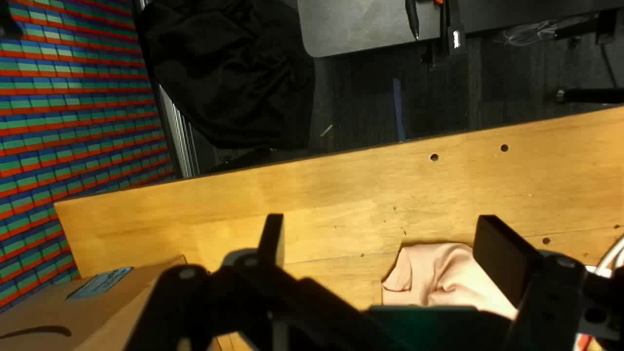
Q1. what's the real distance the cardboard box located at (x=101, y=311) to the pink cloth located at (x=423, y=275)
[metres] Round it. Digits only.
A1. 0.39

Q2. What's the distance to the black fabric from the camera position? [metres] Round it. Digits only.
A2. 1.31

